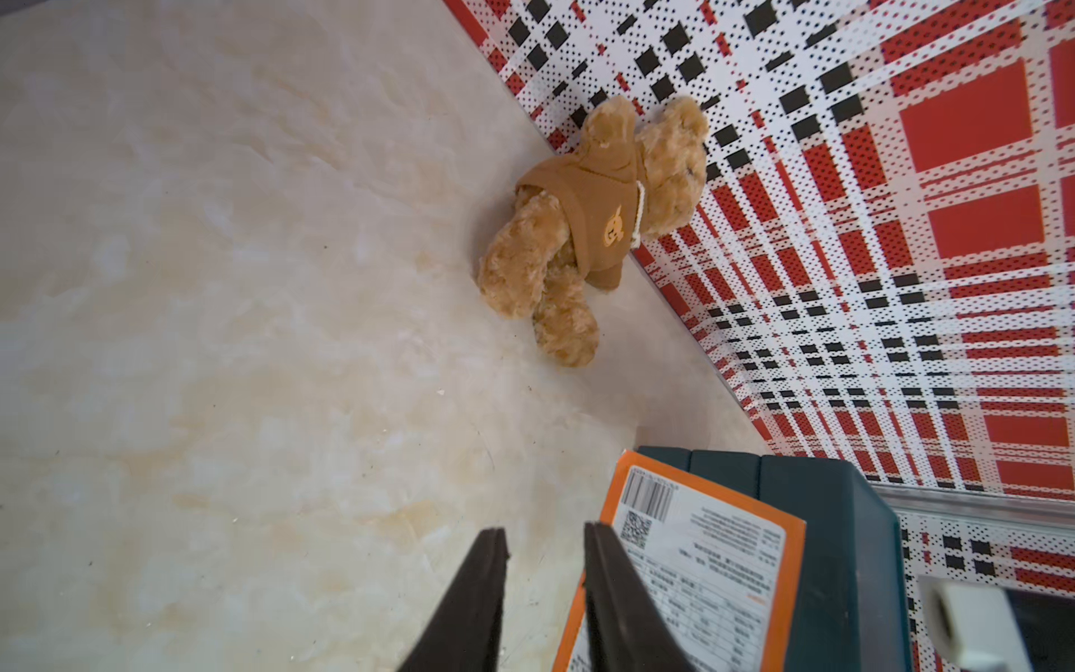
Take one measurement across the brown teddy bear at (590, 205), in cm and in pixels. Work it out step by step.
Real size ≈ 14.0 cm
Endpoints: (534, 166), (640, 241)
Size in the image = √((640 - 534)² + (241 - 166)²) = 130 px
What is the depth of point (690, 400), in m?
0.614
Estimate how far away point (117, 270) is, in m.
0.221
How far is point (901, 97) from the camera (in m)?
0.338
